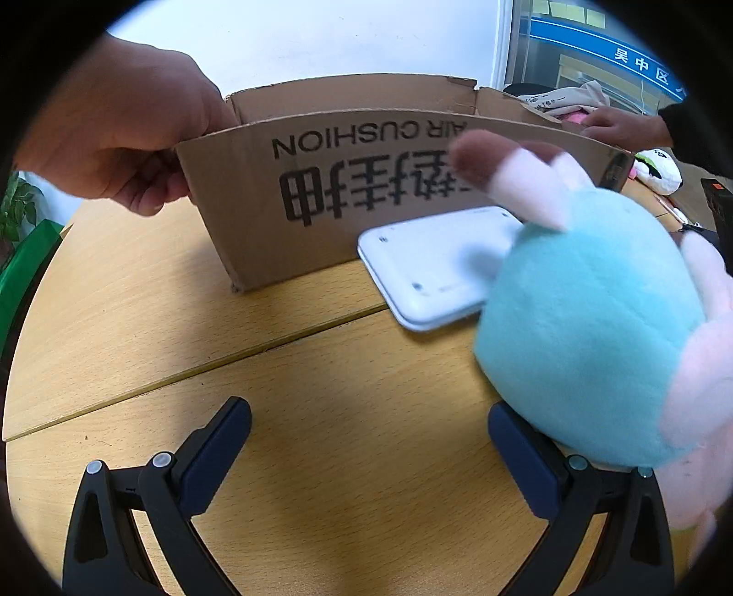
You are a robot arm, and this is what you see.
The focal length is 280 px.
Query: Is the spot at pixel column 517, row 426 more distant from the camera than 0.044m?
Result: Yes.
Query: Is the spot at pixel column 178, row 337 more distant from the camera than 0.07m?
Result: Yes.
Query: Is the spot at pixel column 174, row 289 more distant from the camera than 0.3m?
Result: No.
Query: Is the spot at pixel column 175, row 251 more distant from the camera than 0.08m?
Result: Yes.
